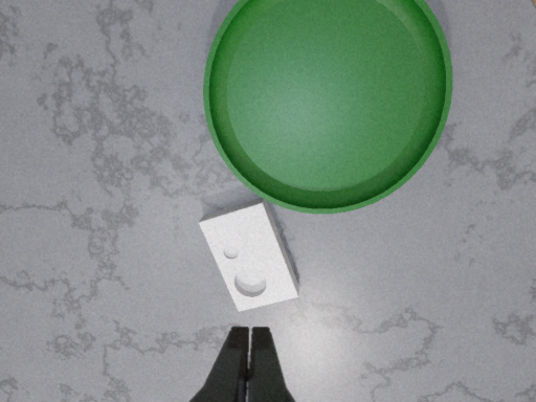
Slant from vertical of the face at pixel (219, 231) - 90°
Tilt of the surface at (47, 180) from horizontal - 0°
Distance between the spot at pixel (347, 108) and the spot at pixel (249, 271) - 6.0 inches
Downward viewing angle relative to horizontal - 69°
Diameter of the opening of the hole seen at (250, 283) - 1.1 inches
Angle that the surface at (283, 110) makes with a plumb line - 90°
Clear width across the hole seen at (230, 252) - 0.5 inches
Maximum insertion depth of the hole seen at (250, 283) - 0.3 inches
